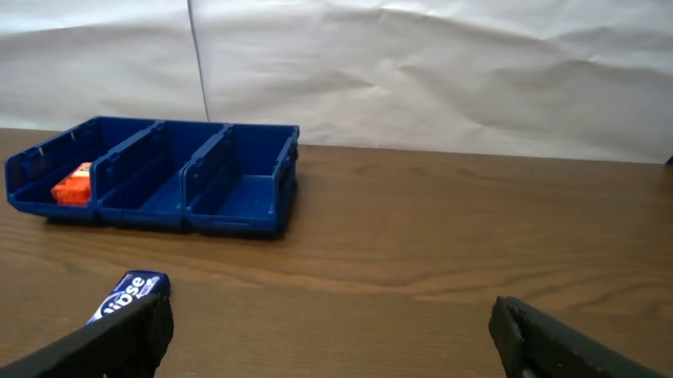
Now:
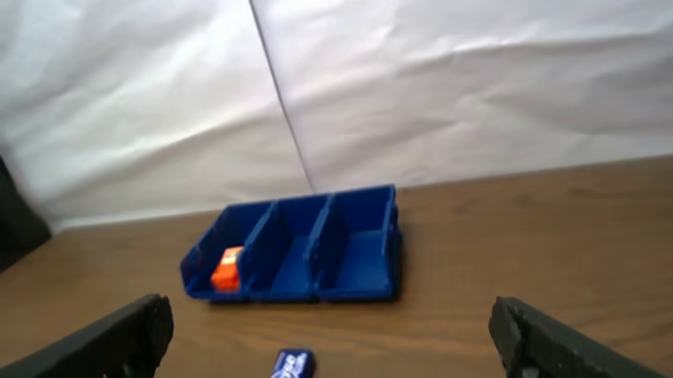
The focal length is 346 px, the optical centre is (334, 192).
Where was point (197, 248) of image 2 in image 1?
[39, 150]
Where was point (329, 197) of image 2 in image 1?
[226, 126]
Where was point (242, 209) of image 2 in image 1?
[116, 122]
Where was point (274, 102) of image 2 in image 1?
[182, 11]
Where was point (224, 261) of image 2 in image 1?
[77, 174]
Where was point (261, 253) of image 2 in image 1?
[129, 169]
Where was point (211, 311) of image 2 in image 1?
[46, 231]
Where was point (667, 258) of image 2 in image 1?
[524, 229]
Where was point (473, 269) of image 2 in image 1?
[362, 220]
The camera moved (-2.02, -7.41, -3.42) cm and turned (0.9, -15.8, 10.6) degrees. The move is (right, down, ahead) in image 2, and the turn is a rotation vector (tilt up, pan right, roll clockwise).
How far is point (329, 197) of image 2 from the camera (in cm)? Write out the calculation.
Same point in image 1: (226, 126)
Lens distortion: small
Corrected for the turn = (226, 126) rotated by (-0.9, 15.8, -10.6) degrees = (315, 146)
Disparity in y = 146 - 197 = -51 px
Pixels from centre = 146 - 192 = -46 px
Depth = (focal length * move down - pixels from centre * move ahead) / disparity = (346 * (-7.41) - (-46) * (-3.42)) / (-51) = (-2563.86 - 157.32) / (-51) = -2721.18 / (-51) = 53.4 cm
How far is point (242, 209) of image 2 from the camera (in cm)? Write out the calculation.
Same point in image 1: (116, 122)
Lens distortion: small
Corrected for the turn = (116, 122) rotated by (-0.9, 15.8, -10.6) degrees = (225, 164)
Disparity in y = 164 - 209 = -45 px
Pixels from centre = 164 - 192 = -28 px
Depth = (focal length * move down - pixels from centre * move ahead) / disparity = (346 * (-7.41) - (-28) * (-3.42)) / (-45) = (-2563.86 - 95.76) / (-45) = -2659.62 / (-45) = 59.1 cm
